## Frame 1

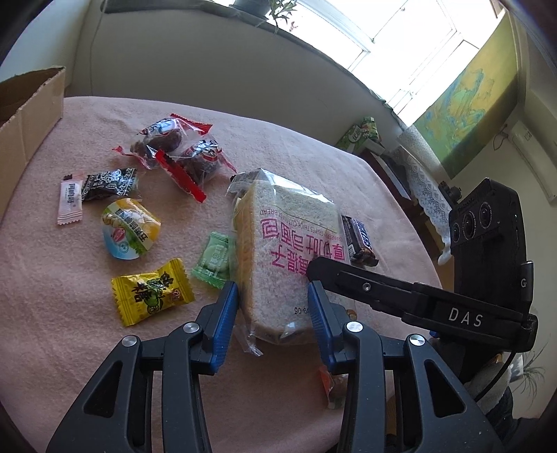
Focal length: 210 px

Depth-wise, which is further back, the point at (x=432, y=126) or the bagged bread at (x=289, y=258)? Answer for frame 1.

the point at (x=432, y=126)

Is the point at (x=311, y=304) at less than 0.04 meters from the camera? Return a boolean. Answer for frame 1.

false

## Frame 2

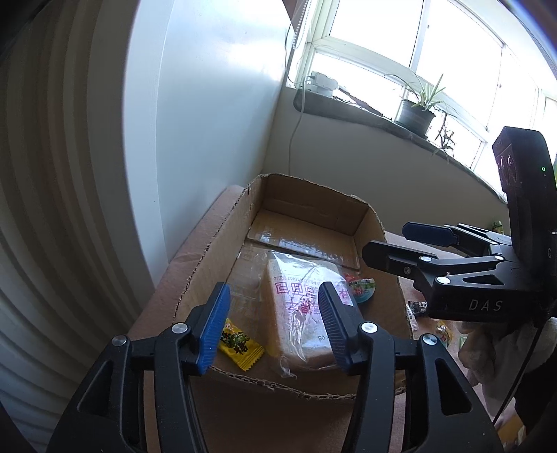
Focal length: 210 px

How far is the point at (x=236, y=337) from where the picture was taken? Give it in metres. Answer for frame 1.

0.114 meters

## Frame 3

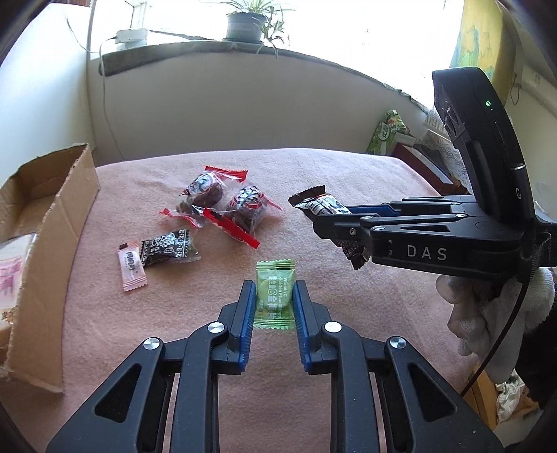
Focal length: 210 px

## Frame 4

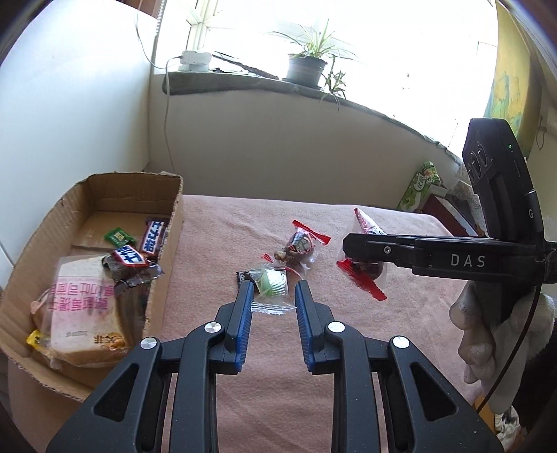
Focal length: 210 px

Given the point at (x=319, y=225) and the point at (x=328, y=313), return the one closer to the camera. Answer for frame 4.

the point at (x=328, y=313)

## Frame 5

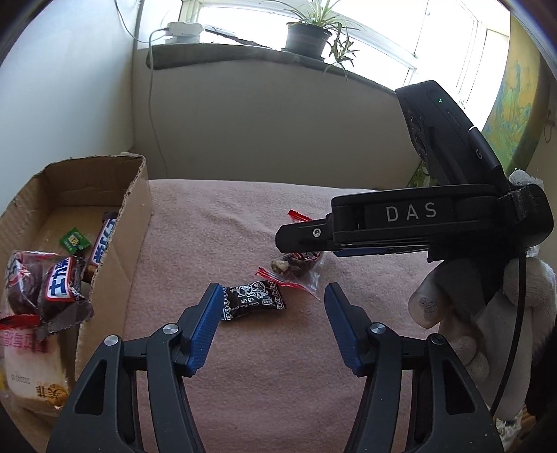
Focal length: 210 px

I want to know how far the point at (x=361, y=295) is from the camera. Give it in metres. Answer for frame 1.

0.104 meters

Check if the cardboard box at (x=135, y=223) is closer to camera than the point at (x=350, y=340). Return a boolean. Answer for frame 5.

false

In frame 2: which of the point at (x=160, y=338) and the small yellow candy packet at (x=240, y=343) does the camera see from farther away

the small yellow candy packet at (x=240, y=343)

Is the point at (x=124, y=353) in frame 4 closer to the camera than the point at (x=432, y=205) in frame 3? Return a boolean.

true

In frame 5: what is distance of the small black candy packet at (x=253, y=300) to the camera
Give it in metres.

0.150 meters

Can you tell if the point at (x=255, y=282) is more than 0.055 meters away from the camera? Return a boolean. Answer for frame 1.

true

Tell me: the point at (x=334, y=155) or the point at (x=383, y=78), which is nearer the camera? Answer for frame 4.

the point at (x=334, y=155)

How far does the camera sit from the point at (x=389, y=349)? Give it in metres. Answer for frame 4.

0.064 meters

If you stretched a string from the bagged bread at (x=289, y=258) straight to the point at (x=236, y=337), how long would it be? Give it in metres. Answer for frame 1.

0.057 meters

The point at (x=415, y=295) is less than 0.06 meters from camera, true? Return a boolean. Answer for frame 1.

false

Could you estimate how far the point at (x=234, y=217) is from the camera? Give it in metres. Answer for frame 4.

0.298 meters

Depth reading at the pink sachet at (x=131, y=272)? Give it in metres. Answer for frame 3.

0.143 meters

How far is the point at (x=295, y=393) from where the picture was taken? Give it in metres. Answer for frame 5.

0.115 meters

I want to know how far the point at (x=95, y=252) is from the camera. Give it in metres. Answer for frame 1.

0.101 meters

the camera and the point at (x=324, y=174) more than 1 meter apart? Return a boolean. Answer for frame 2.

false

